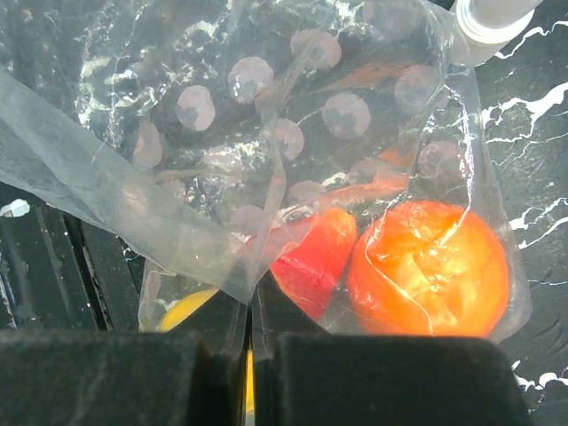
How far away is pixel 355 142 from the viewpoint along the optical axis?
227mm

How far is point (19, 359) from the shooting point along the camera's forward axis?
1.22 inches

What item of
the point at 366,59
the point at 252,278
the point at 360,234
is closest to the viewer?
the point at 252,278

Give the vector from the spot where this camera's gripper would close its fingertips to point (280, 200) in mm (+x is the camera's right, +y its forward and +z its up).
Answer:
(11, 71, 28)

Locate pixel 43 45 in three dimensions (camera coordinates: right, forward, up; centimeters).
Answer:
(-15.9, 24.1, 11.0)

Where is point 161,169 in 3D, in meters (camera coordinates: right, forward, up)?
(-0.074, 0.228, 0.027)

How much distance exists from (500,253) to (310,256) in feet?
0.305

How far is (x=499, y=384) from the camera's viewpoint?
0.033m

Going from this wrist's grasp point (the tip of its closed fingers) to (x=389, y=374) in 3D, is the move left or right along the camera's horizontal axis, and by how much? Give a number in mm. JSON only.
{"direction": "right", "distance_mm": 22}

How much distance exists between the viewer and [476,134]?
9.07 inches

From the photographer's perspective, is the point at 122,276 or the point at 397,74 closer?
the point at 397,74

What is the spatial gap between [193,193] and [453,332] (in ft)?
0.501

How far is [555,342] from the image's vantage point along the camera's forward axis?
9.16 inches

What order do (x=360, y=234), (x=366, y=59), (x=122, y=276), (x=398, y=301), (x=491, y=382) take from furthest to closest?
(x=122, y=276) > (x=366, y=59) > (x=360, y=234) > (x=398, y=301) > (x=491, y=382)

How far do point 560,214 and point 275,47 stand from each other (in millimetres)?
193

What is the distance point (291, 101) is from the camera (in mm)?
231

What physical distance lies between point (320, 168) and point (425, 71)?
0.079 metres

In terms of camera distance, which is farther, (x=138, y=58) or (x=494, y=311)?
(x=138, y=58)

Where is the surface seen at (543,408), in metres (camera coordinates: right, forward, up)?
(0.152, 0.234, -0.115)

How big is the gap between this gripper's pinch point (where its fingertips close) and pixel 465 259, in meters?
0.104

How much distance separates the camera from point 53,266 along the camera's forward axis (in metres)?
0.269

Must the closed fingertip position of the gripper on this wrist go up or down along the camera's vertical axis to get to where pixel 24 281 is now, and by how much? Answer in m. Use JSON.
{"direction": "down", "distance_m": 0.031}

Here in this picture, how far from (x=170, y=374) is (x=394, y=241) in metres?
0.172

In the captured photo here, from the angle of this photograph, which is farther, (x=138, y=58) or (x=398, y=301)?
(x=138, y=58)

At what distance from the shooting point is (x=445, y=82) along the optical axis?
0.225 metres

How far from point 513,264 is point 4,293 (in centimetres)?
34.5

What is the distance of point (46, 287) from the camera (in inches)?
10.59
